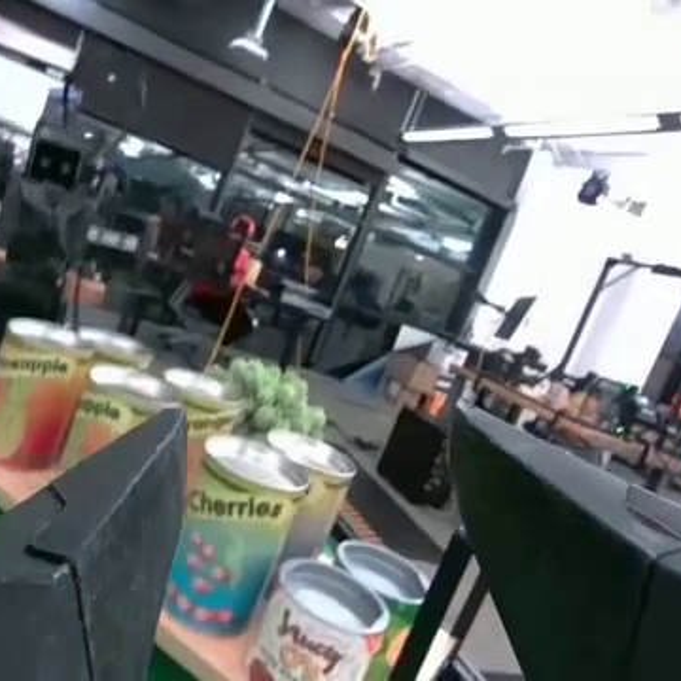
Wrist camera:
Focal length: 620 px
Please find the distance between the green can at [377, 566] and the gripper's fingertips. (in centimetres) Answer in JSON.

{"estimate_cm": 31.1}

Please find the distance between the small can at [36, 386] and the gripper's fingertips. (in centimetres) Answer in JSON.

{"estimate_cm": 38.0}

